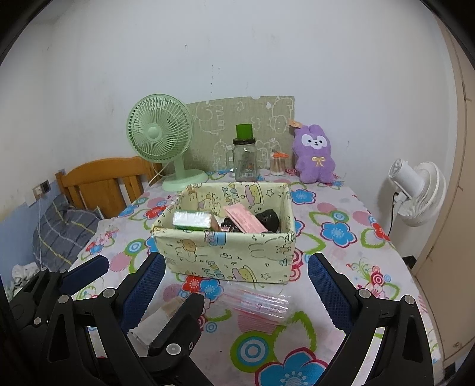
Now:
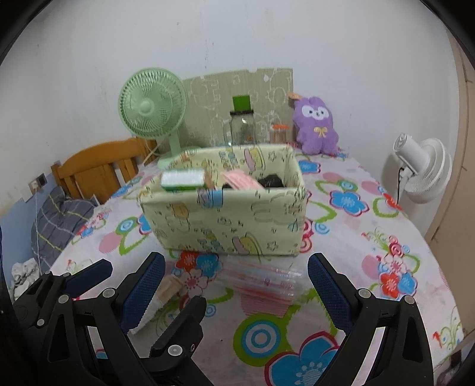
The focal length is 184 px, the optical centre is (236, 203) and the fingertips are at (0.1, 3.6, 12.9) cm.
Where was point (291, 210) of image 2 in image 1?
[281, 250]
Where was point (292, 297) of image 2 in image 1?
[280, 319]
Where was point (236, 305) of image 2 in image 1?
[234, 323]
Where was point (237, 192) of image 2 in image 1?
[237, 234]
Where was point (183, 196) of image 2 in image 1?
[192, 234]
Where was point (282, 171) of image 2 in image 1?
[278, 207]
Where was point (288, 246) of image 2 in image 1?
[278, 276]
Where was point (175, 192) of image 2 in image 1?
[185, 231]
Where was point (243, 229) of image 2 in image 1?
[241, 262]
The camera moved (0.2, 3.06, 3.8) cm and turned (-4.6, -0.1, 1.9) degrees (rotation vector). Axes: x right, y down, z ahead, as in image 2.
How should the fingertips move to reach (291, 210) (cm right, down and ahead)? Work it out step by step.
Match in image 1: (281, 250)
Lens distortion: too large to triangulate
Estimated depth ≈ 17.6 cm
Right of the camera ≈ 5.5 cm
Down from the camera ≈ 0.7 cm
From the fingertips = (right, down, depth) - fingertips = (5.5, 0.7, 17.6) - (0.1, 3.6, 12.9) = (5.4, -2.9, 4.7) cm
Is that point where the fingertips would close? no
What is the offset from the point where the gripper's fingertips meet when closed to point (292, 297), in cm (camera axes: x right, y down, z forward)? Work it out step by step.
Match in image 1: (280, 319)
Lens distortion: too large to triangulate
Estimated depth ≈ 17.2 cm
Right of the camera ≈ 6.1 cm
Down from the camera ≈ 10.1 cm
From the fingertips = (right, down, depth) - fingertips = (6.1, 10.1, 17.2) - (0.1, 3.6, 12.9) = (6.0, 6.5, 4.3) cm
Is that point where the fingertips would close? no
